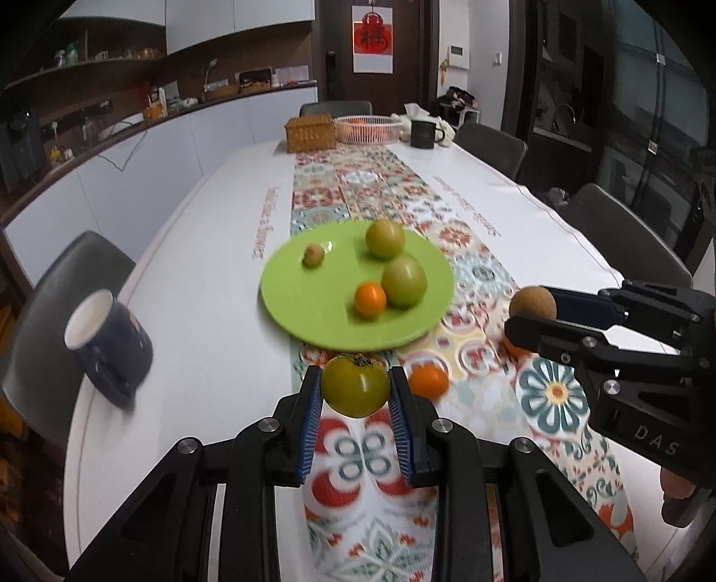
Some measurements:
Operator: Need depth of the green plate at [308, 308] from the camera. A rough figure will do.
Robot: 28 cm
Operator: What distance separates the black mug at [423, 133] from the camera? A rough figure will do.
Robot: 75 cm
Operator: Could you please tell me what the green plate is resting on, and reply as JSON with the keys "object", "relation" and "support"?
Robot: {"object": "green plate", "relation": "on", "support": "patterned table runner"}
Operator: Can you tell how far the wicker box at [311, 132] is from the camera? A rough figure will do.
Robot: 72 cm
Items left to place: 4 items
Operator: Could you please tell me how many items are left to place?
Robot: There are 4 items left to place.
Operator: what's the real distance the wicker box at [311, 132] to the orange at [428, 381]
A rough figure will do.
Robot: 81 cm
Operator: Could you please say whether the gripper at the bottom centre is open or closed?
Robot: Closed around a round fruit.
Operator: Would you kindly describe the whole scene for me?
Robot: A long white dining table with a colourful patterned runner stretches away from the camera, with fruit, a plate, mugs and baskets on it. Dark chairs stand around the table, and a kitchen counter with white cabinets runs along the left. A dark door with a red and white hanging is at the far end.
